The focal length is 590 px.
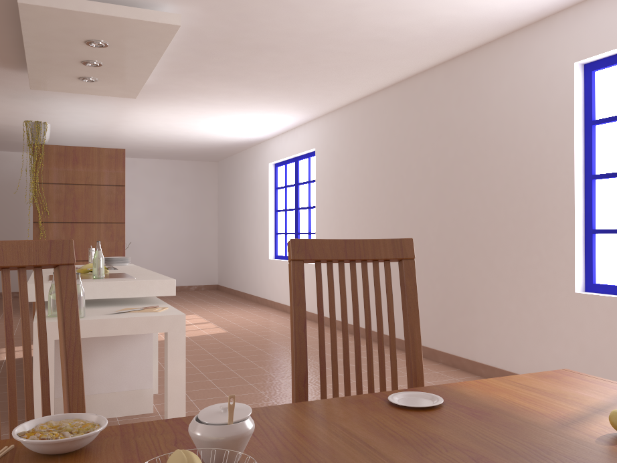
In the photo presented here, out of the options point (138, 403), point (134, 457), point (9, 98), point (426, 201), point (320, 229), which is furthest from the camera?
point (320, 229)

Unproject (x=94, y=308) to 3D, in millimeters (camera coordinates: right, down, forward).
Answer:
(-1236, 446, 3444)

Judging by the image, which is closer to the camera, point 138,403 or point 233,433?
point 233,433

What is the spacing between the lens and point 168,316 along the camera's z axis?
3.15 meters

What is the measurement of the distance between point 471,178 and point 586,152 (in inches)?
40.0

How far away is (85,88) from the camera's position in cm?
525

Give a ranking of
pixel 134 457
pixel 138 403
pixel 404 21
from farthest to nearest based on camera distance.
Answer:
pixel 404 21 → pixel 138 403 → pixel 134 457

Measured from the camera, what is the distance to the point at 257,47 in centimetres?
452

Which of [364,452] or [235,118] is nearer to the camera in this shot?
[364,452]

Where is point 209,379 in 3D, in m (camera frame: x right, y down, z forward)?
(-0.74, 1.10, 4.42)

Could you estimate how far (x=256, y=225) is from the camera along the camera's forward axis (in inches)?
372

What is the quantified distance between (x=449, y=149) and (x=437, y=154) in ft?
0.53

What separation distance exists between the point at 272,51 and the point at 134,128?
13.0 feet

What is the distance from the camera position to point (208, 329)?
6.73m

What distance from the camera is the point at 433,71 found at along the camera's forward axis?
504 centimetres

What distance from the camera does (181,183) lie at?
1138 centimetres

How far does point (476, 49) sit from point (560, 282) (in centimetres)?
191

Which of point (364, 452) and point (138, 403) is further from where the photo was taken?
point (138, 403)

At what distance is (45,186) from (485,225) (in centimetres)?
439

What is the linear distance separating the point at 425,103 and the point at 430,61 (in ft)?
1.27

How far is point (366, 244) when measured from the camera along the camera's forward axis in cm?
153

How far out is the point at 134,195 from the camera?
36.2ft

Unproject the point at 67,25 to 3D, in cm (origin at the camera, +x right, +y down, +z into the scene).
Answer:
(-147, -127, 366)
